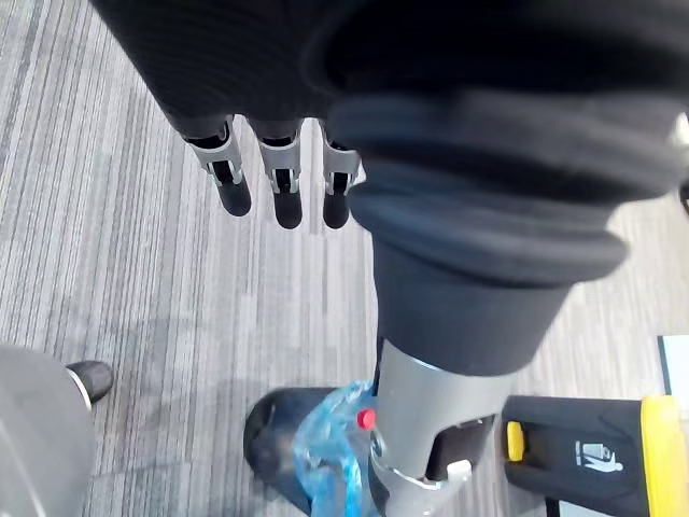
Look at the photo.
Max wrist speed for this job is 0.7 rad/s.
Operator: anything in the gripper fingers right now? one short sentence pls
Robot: No, the visible fingers aren't holding anything.
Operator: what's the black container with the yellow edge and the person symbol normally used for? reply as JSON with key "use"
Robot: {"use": "collecting rubbish"}
Operator: Looking at this photo, is the spot at column 17, row 232 farther from the camera than the spot at column 238, row 290?
Robot: No
Operator: Checking: how far is the spot at column 287, row 324 from my camera right now? Round it.
Robot: 65 centimetres
Operator: If I'm looking through this camera, how far away is the small bin seen at column 273, row 432? Round it.
Robot: 53 centimetres
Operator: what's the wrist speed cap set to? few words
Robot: 0.7 rad/s max
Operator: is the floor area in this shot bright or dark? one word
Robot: Bright
